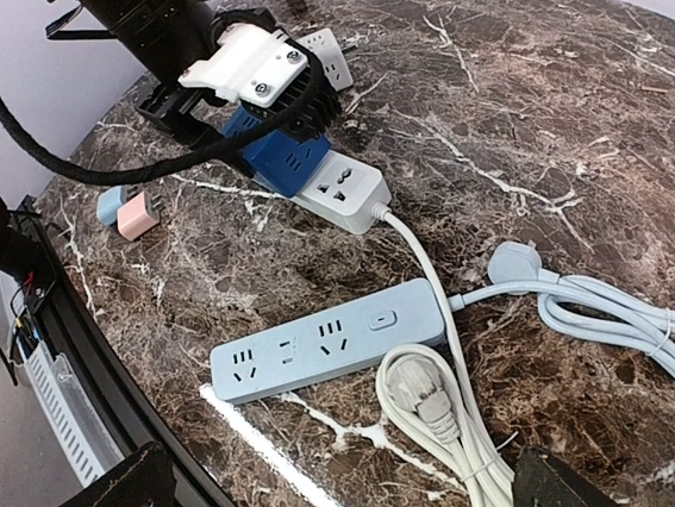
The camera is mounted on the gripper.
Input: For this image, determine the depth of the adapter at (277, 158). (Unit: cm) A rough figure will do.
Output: 30 cm or so.
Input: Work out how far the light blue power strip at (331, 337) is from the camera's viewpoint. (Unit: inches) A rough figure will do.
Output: Around 11 in.
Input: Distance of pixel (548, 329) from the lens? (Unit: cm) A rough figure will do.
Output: Around 25 cm.
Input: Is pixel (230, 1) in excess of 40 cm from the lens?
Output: Yes.
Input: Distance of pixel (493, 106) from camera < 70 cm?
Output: Yes.
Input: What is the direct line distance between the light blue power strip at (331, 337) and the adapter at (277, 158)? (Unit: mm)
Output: Somewhere around 136 mm.
